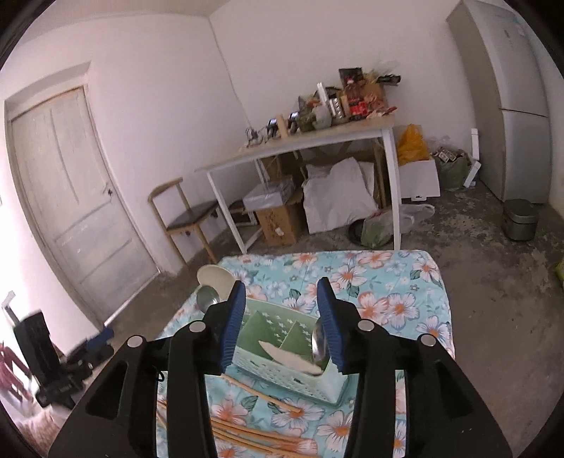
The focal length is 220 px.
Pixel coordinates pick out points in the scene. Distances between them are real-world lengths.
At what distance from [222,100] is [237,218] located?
1.412m

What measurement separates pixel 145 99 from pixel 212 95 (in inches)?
32.88

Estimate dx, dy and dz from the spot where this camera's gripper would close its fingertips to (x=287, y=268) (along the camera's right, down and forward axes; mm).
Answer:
(17, 42, 343)

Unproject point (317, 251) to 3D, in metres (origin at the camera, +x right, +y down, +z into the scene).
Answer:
(0.245, 0.116, 1.398)

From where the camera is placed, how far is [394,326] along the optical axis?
277mm

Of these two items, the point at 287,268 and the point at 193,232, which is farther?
the point at 193,232

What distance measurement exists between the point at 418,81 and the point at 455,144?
2.150 feet

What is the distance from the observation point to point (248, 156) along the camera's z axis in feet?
3.707

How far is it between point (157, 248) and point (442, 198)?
239.7cm

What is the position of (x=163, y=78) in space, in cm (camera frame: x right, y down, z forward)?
(-111.5, -148.8, 147.4)

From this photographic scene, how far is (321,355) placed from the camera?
0.154 m

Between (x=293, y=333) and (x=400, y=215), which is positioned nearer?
(x=293, y=333)

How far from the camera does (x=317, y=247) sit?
143.5 centimetres

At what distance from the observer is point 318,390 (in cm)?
18.4

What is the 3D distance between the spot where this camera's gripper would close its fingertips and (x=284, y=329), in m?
0.151

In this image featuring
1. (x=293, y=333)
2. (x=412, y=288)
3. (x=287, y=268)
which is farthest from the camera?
(x=287, y=268)

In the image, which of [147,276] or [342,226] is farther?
[147,276]

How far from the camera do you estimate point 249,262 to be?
55.1 centimetres

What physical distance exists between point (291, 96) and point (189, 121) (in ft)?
3.527

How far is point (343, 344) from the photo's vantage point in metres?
0.065

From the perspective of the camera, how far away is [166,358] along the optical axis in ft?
0.198

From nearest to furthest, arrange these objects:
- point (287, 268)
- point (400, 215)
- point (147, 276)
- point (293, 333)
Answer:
point (293, 333), point (287, 268), point (400, 215), point (147, 276)

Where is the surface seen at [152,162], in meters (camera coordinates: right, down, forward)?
(-1.061, -0.590, 1.524)

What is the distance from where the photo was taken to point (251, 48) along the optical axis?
1798mm

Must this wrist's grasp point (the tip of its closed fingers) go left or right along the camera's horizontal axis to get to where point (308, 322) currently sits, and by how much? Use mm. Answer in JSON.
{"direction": "right", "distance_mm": 30}

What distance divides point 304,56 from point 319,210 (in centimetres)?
161.6

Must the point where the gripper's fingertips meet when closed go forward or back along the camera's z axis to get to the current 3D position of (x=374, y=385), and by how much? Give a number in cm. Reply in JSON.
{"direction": "back", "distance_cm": 8.4}
